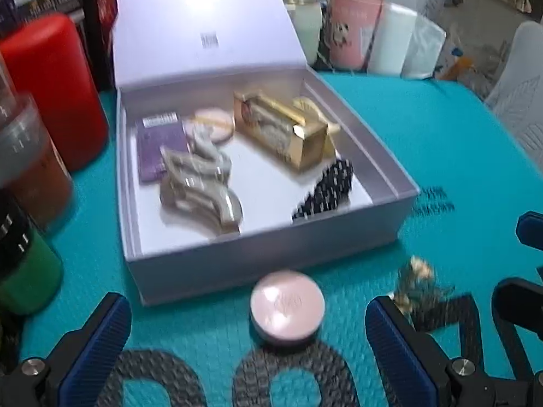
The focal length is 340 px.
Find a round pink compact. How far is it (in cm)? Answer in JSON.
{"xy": [288, 308], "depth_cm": 21.2}
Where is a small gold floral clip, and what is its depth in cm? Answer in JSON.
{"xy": [416, 281], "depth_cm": 21.6}
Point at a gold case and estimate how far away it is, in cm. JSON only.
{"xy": [282, 130], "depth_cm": 31.7}
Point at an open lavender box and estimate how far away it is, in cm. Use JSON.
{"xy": [273, 263], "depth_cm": 23.9}
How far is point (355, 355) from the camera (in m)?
0.21
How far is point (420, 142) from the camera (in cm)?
37.3
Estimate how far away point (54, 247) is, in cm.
26.0
